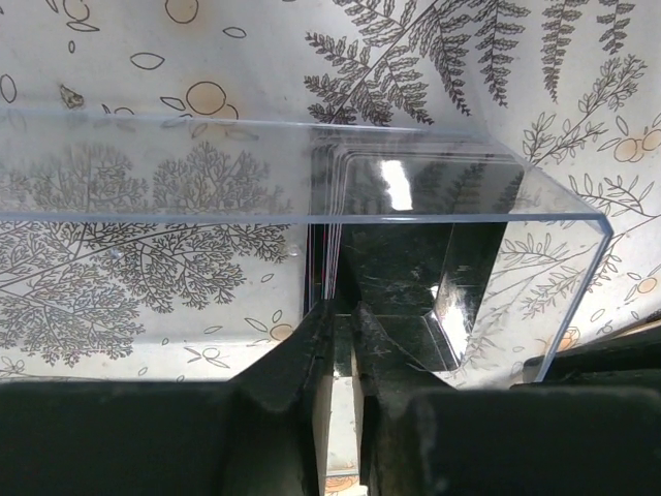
> Is the camera closer to the point at <163, 229> than to the point at <418, 377>? True or false?
false
> How far away does the point at <556, 49> sit from the point where this was shot (cm)?
13.7 centimeters
> 8 centimeters: is the point at <333, 295> farther than that from the camera? True or false?
true
> depth from camera for the point at <495, 203>
Report lengths in cm.
9.9 centimeters
> Figure out the depth difference between the point at <539, 88> and the closer point at <298, 362>
Report lengths in cm.
5.2 centimeters
> What is the Euclidean distance between the point at <539, 88> and the point at <556, 49> (cm)?
1.2 centimeters
